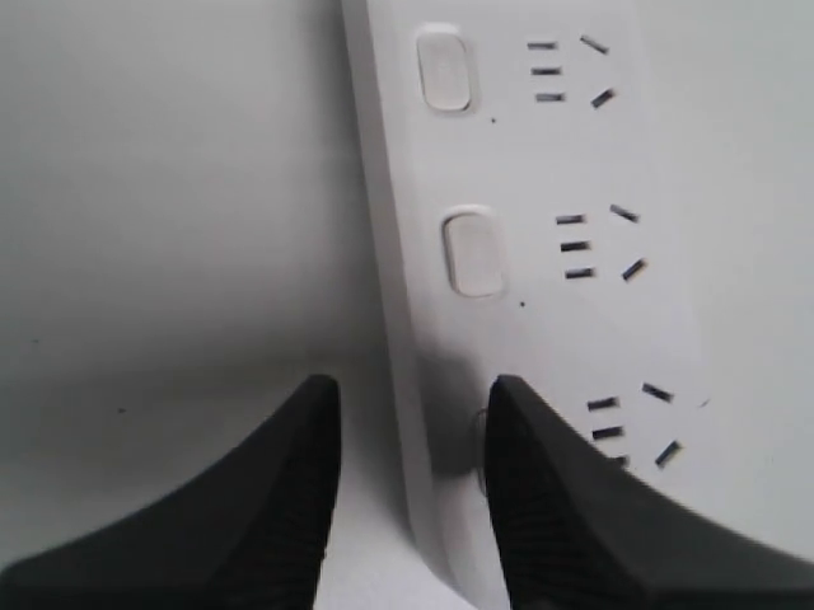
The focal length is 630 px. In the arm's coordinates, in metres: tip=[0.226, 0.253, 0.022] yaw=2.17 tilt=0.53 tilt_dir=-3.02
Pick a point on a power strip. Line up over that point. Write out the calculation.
Power strip: at (524, 228)
Spot straight below the gripper: (400, 447)
Offset right in the picture: about 0.026 m
Offset up in the picture: about 0.047 m
Picture right, in the arm's axes = (cos(yaw), sin(yaw)) = (cos(2.17), sin(2.17)) = (-0.564, 0.826)
Picture up, in the arm's axes = (-sin(yaw), cos(yaw)) = (-0.826, -0.564)
Move = offset right * picture right + offset up * picture up = 0.026 * (-0.564, 0.826) + 0.047 * (-0.826, -0.564) = (-0.053, -0.005) m
New position = tip + move = (0.226, 0.253) + (-0.053, -0.005) = (0.173, 0.248) m
Distance to move = sqrt((-0.053)^2 + (-0.005)^2) = 0.053 m
Lined up already (within 0.02 m)? 0.053 >= 0.02, so no
